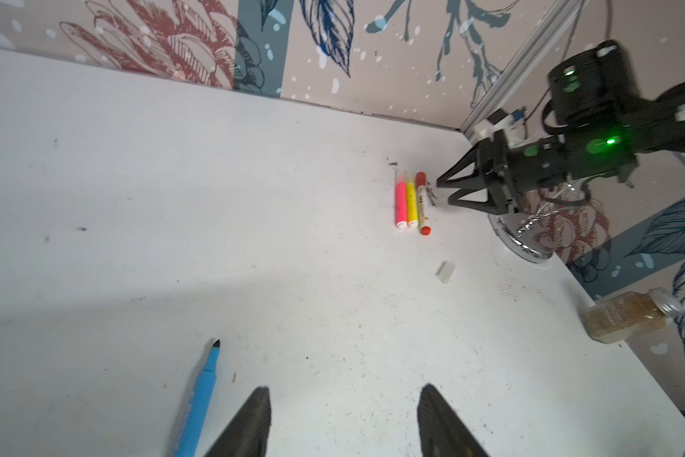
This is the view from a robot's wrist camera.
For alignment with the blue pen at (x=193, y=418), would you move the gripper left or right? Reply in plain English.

Horizontally, the blue pen at (x=193, y=418) is offset from the gripper to the left.

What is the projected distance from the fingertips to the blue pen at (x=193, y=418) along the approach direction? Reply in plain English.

For the fingertips to be even with the blue pen at (x=193, y=418), the arm must advance 64 millimeters.

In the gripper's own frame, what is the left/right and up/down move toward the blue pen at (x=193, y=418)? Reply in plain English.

To center the blue pen at (x=193, y=418) on the tool axis, the gripper moves 111 millimeters left and 115 millimeters down.

